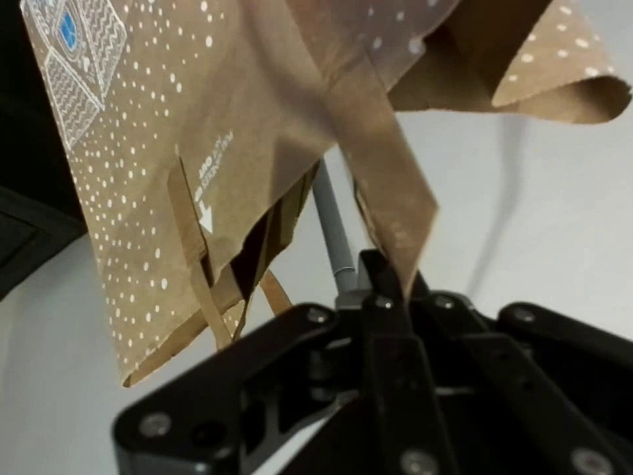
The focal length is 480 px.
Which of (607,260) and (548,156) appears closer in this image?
(607,260)

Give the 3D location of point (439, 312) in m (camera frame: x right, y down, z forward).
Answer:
(0.032, 0.019, 0.126)

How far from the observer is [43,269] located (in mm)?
1327

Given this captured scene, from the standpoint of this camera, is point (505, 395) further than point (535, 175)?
No

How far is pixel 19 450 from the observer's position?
1168 millimetres

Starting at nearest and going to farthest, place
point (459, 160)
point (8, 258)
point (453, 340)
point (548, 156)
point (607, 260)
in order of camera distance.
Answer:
1. point (453, 340)
2. point (607, 260)
3. point (548, 156)
4. point (459, 160)
5. point (8, 258)

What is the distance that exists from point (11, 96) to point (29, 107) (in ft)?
0.136

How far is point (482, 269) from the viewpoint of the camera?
0.631 meters

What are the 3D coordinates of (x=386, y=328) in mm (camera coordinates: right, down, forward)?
(17, 22, 116)

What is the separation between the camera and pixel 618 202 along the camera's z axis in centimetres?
55.9

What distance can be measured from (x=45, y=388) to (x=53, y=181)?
51.0cm

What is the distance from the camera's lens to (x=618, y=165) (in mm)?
572

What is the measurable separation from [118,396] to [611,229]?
0.936 metres

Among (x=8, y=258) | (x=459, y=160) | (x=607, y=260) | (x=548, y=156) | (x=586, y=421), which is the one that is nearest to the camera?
(x=586, y=421)

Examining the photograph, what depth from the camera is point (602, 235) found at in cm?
55.7

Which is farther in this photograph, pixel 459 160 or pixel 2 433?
pixel 2 433

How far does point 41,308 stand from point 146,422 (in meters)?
1.393

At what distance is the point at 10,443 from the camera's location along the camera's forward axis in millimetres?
1200

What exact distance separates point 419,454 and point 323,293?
69.1 centimetres

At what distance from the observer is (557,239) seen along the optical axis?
0.585m

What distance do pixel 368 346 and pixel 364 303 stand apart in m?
0.029

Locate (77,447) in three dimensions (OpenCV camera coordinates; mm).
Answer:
(-522, 459, 1041)

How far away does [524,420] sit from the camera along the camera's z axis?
0.263 feet
